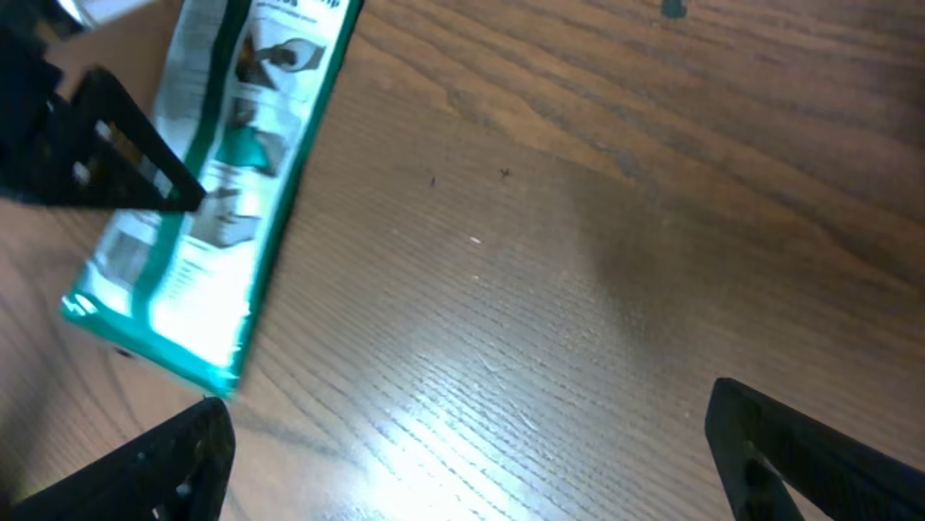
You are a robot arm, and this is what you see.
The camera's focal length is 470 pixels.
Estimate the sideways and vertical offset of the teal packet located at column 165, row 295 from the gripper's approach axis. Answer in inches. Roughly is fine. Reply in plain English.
To line the gripper up with the teal packet located at column 165, row 295 in its own frame, it should move 7 in left and 3 in down.
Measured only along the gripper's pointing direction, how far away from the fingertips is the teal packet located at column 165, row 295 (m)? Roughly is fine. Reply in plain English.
Only counting the approach direction, the teal packet located at column 165, row 295 is forward of the fingertip plane by 0.18 m.
